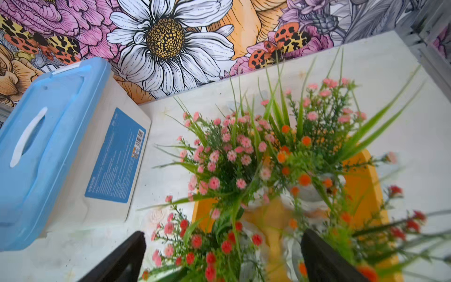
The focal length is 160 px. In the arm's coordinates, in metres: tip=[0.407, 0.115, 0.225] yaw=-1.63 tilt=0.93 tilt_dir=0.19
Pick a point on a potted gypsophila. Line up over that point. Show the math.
Potted gypsophila: at (227, 156)
Spot straight below the gripper: (259, 229)
Gap right in the image ≈ -0.014 m
Gap up in the image ≈ 0.072 m
Image right, in the arm's axes = (cos(yaw), sin(yaw)) = (cos(-1.63), sin(-1.63)) = (-0.059, -0.998)
Image up, in the arm's axes = (-sin(yaw), cos(yaw)) = (0.998, -0.059)
Move = gap right · image right + gap up · image up = -0.014 · (-0.059, -0.998) + 0.072 · (0.998, -0.059) = (0.073, 0.010) m
Goal = tip + move = (0.407, 0.115) + (0.073, 0.010) = (0.480, 0.125) m
Length of the move = √(0.073² + 0.010²) = 0.074 m
Lined up before the move (within 0.02 m)? 0.074 ≥ 0.02, so no
